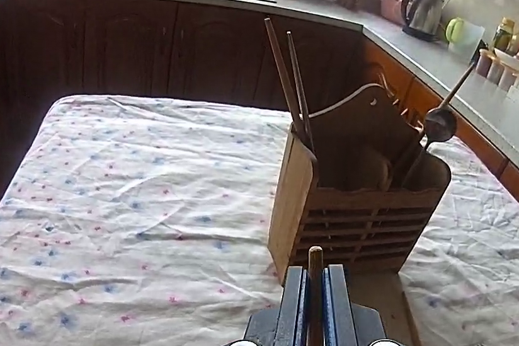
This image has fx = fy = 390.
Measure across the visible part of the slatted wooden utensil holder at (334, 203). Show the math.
True span: about 16.5 cm
Edge pixels: (277, 185), (450, 173)
Apparent span = sqrt((450 - 277)^2 + (185 - 173)^2) = 173 px
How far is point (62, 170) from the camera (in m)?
0.406
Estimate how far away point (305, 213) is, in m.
0.318
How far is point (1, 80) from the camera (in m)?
1.142
